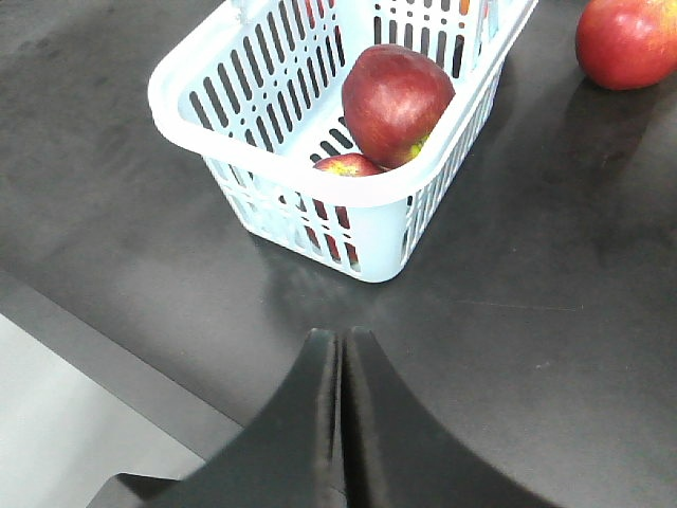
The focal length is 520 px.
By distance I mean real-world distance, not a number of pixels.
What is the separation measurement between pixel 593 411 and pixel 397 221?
176mm

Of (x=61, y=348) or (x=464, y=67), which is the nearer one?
(x=61, y=348)

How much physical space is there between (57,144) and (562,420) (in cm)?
50.8

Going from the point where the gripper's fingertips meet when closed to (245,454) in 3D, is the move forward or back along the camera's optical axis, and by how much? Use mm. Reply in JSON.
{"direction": "back", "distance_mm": 49}

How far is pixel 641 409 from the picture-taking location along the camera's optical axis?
1.112 ft

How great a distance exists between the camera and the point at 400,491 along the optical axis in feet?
0.203

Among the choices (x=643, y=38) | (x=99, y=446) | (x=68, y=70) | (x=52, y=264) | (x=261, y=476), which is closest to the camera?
(x=261, y=476)

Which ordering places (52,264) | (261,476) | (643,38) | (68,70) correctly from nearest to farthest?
(261,476)
(643,38)
(52,264)
(68,70)

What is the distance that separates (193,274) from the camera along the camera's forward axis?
425 millimetres

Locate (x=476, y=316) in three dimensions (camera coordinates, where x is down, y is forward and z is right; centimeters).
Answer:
(5.5, 38.5, 10.1)

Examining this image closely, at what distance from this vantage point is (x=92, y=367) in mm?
320

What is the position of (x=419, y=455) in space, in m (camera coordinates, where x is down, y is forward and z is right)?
(0.029, 0.071, 0.011)

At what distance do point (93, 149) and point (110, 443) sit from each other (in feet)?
2.445

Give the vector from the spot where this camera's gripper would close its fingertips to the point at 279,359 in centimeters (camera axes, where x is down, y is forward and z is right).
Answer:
(5.5, 25.9, -4.1)

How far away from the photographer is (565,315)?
1.247 ft

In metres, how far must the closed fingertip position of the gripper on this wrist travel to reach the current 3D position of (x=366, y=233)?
0.209

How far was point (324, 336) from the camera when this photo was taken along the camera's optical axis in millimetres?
119

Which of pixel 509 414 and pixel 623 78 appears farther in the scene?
pixel 623 78

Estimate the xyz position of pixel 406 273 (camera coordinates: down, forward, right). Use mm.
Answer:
(25, 408, 54)

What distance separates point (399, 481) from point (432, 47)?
17.96 inches

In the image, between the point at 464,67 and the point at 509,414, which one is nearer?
the point at 509,414

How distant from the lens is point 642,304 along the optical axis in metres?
0.380

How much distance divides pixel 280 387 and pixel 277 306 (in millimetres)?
318

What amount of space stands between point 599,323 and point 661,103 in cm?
22.1

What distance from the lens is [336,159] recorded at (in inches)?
14.52

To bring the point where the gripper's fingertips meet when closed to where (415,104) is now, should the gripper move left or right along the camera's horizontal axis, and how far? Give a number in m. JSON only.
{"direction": "right", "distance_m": 0.047}

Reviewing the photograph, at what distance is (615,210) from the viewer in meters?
0.424
